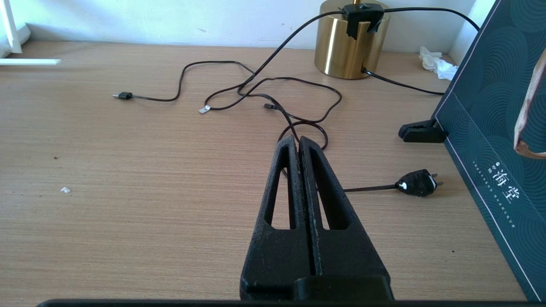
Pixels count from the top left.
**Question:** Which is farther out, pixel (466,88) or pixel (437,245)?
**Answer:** Pixel (466,88)

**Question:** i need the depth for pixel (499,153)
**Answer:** 302 millimeters

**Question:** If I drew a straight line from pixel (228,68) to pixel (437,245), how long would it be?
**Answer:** 434 millimeters

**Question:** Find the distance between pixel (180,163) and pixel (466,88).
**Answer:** 383 millimeters

